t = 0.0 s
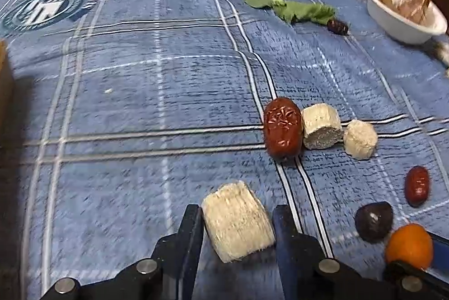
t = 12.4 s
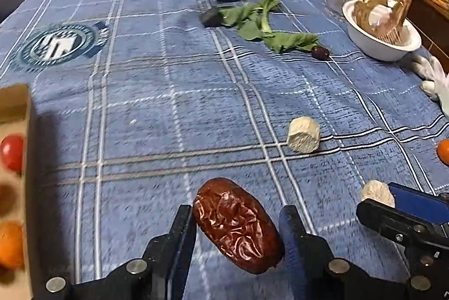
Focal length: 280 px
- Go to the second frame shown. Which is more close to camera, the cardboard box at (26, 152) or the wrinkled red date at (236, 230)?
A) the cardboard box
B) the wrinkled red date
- B)
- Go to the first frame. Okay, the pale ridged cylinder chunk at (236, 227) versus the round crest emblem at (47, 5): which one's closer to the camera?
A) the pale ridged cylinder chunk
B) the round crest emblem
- A)
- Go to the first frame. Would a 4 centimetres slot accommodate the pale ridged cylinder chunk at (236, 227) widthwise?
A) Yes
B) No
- A)
